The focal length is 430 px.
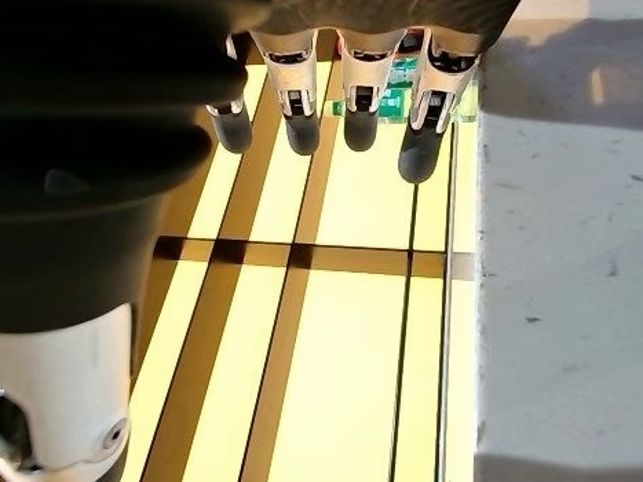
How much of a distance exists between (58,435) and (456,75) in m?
0.12

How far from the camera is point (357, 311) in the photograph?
32.73 inches

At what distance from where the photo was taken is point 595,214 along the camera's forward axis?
8.5 cm

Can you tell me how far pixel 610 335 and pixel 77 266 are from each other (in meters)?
0.09

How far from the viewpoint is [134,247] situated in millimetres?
66

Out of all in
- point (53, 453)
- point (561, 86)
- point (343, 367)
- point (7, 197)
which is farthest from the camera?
point (343, 367)

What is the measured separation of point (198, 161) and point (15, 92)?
0.02 m

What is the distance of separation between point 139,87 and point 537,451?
7.8 cm

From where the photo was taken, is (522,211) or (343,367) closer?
(522,211)

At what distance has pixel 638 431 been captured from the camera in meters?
0.07

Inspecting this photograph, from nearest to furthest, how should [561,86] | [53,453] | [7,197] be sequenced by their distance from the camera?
[7,197] < [53,453] < [561,86]

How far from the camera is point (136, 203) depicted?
6.1cm

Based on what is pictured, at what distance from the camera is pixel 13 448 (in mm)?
72

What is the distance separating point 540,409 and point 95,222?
73 millimetres

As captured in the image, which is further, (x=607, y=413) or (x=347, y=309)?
(x=347, y=309)

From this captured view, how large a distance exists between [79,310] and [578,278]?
3.34 inches

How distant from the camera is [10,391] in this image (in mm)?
68

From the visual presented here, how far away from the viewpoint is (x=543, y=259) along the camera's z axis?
0.08 m

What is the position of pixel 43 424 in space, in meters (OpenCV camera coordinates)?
(-0.047, 0.031, 0.072)

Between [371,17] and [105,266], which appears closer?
[105,266]

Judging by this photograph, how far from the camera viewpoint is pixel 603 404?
0.07 metres

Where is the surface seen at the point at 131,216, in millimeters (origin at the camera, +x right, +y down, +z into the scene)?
(-27, -3, 62)

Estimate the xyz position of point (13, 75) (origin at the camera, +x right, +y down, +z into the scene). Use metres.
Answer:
(-0.034, -0.018, 0.049)
